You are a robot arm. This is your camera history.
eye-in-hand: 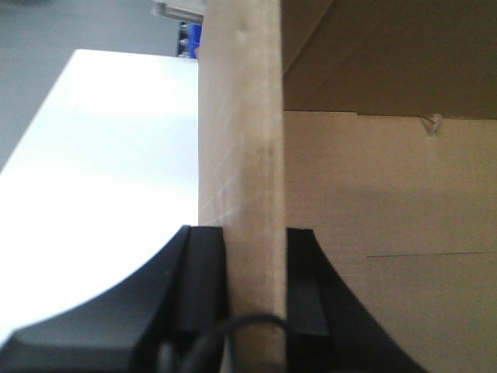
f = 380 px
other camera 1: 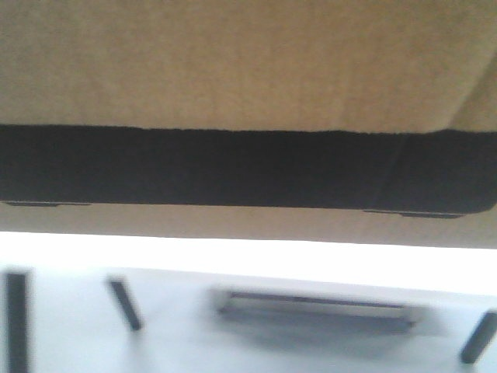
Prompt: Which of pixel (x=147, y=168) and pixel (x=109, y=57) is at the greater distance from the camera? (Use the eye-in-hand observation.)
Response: pixel (x=109, y=57)

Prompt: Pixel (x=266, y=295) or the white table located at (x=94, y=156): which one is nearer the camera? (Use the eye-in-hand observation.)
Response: pixel (x=266, y=295)

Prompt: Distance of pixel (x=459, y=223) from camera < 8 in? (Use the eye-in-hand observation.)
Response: No

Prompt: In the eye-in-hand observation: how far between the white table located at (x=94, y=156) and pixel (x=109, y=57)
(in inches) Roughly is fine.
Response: 10

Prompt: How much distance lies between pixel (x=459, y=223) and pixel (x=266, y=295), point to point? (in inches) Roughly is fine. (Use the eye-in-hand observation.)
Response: 13

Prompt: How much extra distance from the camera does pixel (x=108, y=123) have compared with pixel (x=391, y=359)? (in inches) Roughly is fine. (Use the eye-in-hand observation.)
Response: 24

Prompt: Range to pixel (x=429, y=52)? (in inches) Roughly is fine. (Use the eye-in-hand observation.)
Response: 10

